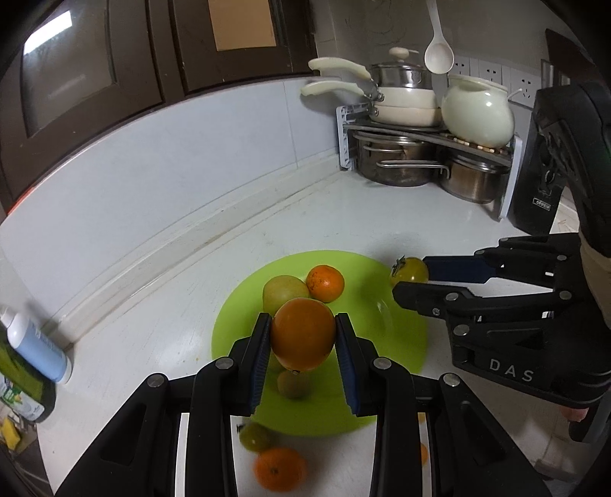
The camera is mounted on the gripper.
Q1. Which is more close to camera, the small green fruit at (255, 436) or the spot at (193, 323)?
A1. the small green fruit at (255, 436)

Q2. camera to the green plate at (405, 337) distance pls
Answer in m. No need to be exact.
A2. roughly 0.20 metres

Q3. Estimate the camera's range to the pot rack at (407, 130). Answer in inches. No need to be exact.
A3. roughly 15 inches

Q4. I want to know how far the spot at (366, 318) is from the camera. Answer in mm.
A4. roughly 234 millimetres

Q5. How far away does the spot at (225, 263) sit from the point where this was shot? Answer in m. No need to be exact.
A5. roughly 0.34 metres

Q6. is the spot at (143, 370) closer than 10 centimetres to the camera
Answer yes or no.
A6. no

